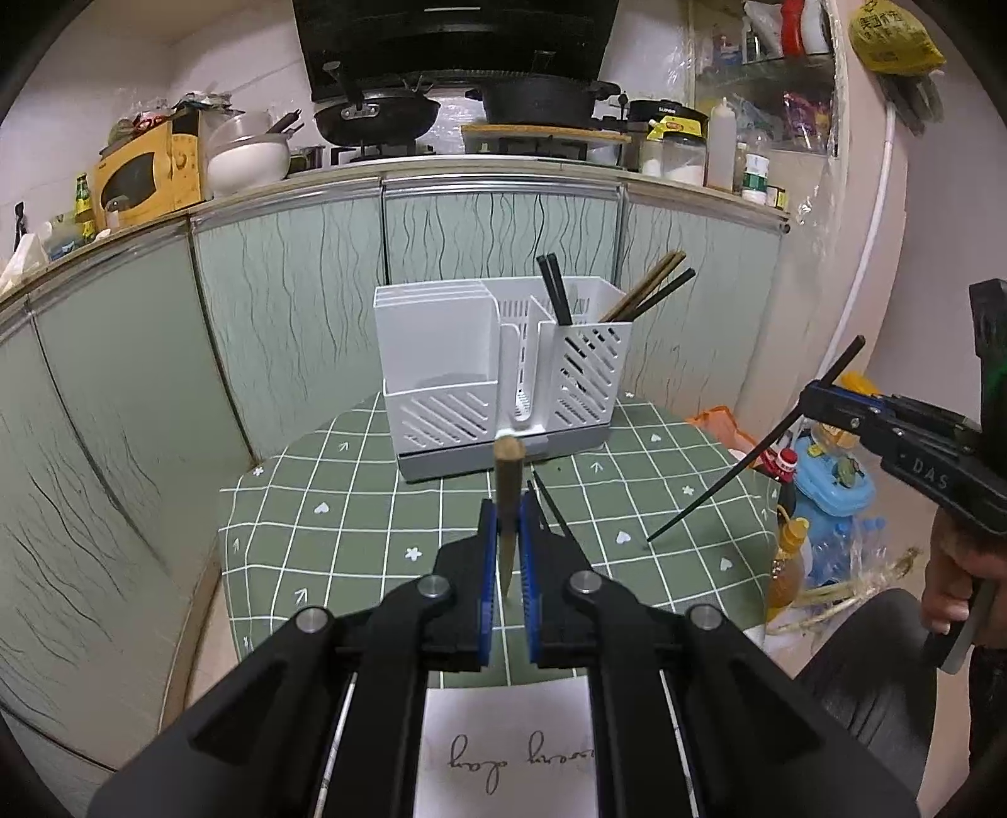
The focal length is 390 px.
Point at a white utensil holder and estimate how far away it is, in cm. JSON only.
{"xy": [480, 362], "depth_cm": 35.0}
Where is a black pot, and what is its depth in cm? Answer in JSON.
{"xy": [533, 97], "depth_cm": 67.0}
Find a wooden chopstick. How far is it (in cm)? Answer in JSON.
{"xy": [673, 260], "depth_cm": 29.1}
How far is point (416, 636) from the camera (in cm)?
6.4
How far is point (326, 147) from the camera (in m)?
0.853
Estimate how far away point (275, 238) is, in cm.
60.3
